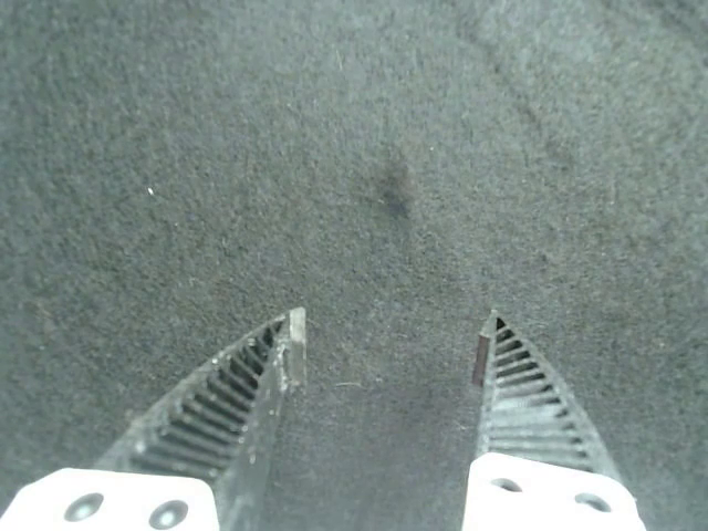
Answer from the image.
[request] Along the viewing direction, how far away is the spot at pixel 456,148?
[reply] 0.138 m
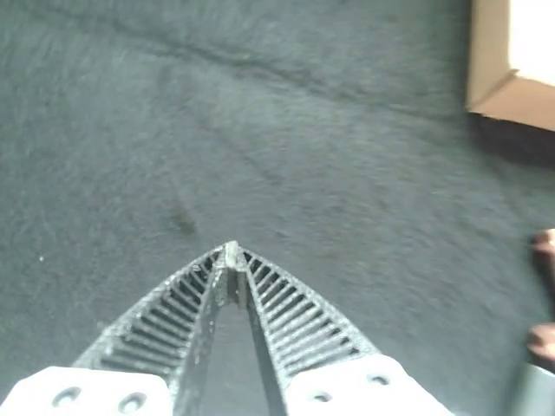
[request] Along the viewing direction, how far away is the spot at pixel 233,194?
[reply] 0.190 m
